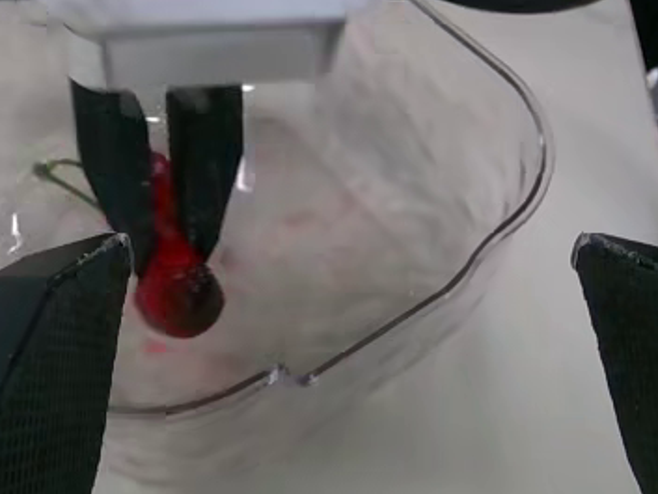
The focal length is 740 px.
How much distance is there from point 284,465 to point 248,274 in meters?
0.067

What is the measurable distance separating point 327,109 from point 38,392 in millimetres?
241

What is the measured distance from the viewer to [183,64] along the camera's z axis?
11.2cm

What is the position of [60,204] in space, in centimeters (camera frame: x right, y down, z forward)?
(-9.6, -1.5, 26.3)

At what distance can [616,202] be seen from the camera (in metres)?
0.283

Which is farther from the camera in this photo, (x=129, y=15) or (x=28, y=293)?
(x=129, y=15)

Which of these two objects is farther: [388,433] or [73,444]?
[388,433]

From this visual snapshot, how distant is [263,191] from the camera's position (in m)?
0.274

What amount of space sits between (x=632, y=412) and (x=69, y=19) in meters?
0.086

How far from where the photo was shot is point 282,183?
0.277 m

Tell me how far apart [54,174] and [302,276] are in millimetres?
100

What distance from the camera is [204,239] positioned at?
7.50 inches

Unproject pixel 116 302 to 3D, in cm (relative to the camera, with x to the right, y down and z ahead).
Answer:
(-2.8, 0.7, 9.7)

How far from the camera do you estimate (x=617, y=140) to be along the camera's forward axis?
11.90 inches

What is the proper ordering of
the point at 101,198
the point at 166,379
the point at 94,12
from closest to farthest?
the point at 94,12 → the point at 101,198 → the point at 166,379

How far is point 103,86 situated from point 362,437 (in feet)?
0.471

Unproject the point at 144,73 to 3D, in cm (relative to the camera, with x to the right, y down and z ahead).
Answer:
(-2.8, -2.7, 11.1)

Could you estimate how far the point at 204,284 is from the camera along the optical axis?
0.665ft

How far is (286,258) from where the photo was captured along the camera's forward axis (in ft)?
0.849

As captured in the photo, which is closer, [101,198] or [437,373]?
[101,198]

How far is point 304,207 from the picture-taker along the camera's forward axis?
0.271 meters

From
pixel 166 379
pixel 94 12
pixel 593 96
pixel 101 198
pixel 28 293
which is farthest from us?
pixel 593 96

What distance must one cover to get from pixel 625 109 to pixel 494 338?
130mm
